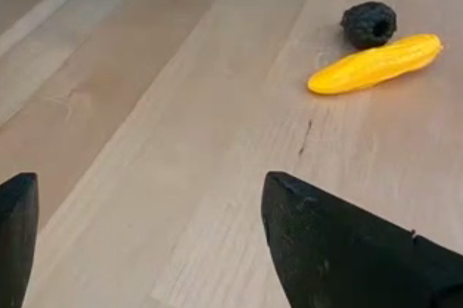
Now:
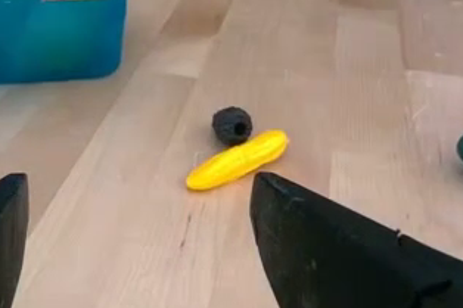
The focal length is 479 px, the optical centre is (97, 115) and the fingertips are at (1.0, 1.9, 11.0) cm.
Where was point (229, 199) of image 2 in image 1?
[360, 108]
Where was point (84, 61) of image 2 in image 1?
out of view
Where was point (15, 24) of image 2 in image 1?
out of view
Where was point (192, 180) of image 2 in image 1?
[315, 83]
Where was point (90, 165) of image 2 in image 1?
[192, 56]
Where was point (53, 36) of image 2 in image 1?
out of view
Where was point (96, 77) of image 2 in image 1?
out of view
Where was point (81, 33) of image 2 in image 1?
out of view
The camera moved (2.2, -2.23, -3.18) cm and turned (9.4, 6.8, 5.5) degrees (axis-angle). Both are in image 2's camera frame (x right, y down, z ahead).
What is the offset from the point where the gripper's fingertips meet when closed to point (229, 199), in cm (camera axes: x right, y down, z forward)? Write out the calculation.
Same point in image 1: (360, 108)
Lens distortion: small
Corrected for the turn = (360, 108) rotated by (-9.4, -6.8, -5.5) degrees = (294, 164)
Disparity in x = 294 - 229 = 65 px
Pixels from centre = 294 - 97 = 197 px
Depth = (focal length * move right - pixels from centre * move ahead) / disparity = (479 * 2.2 - 197 * (-3.18)) / 65 = (1053.8 - (-626.46)) / 65 = 1680.26 / 65 = 25.9 cm
Right of the camera = (x - centre x) * depth / focal length = (229 - 97) * 25.9 / 479 = 7.1 cm
Down from the camera = (y - centre y) * depth / focal length = (199 - 115) * 25.9 / 479 = 4.5 cm
From the fingertips = (right, down, depth) - fingertips = (7.1, 4.5, 25.9) - (1.0, 1.9, 11.0) = (6.1, 2.6, 14.9) cm
Between the fingers? no
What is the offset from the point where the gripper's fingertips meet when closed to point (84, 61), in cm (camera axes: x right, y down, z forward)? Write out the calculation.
Same point in image 1: out of view, so can't triangulate
Depth by eye ≈ 34.4 cm
Right of the camera = (x - centre x) * depth / focal length = (84 - 97) * 34.4 / 479 = -0.9 cm
Down from the camera = (y - centre y) * depth / focal length = (61 - 115) * 34.4 / 479 = -3.9 cm
From the fingertips = (right, down, depth) - fingertips = (-0.9, -3.9, 34.4) - (1.0, 1.9, 11.0) = (-1.9, -5.8, 23.4) cm
Between the fingers? no
